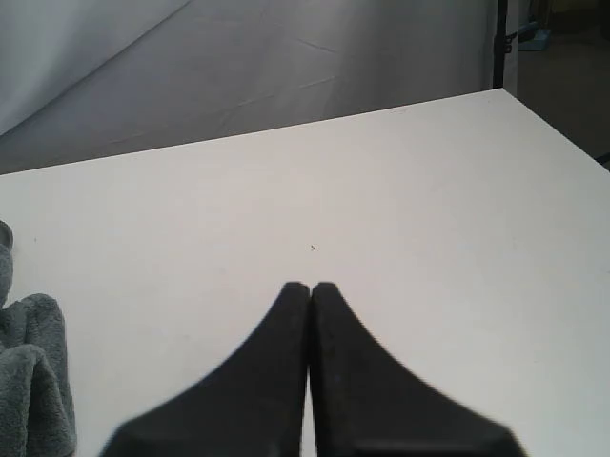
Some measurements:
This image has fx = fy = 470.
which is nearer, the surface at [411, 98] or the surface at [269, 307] The surface at [269, 307]
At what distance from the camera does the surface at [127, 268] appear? 453 mm
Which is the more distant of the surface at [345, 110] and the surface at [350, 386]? The surface at [345, 110]
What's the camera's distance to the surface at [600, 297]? 337 mm
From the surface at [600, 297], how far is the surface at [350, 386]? 338 mm
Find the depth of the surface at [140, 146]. 1147 mm
